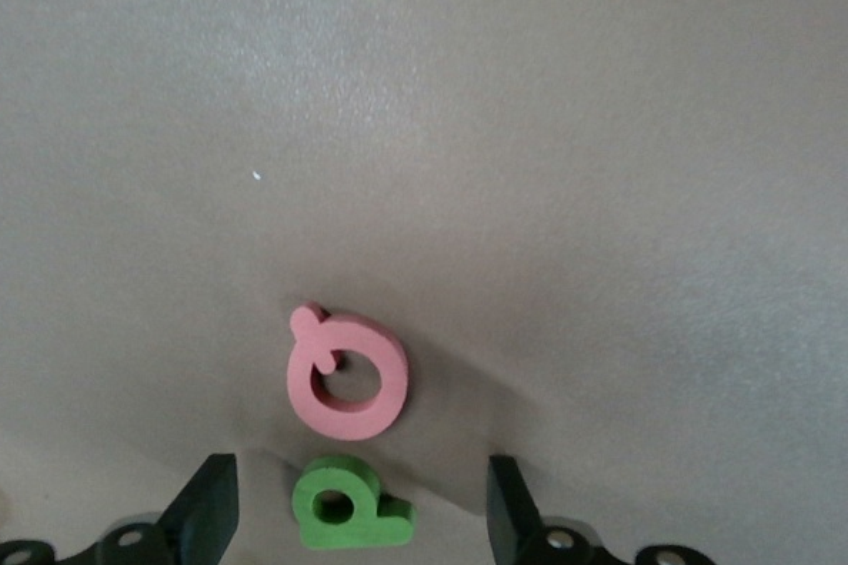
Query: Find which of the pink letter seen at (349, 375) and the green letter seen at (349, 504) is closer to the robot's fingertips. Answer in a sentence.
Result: That would be the green letter.
